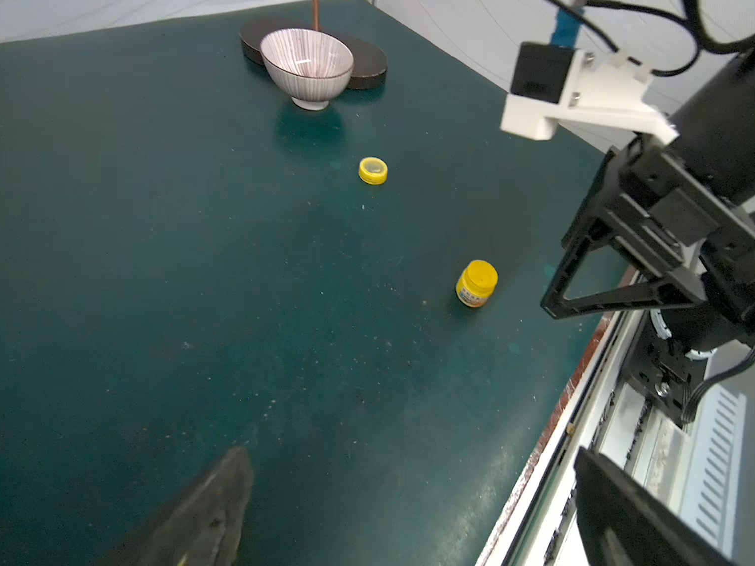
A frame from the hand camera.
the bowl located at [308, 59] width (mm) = 113
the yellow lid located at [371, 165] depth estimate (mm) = 397
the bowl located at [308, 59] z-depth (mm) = 449
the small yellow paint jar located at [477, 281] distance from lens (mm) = 310
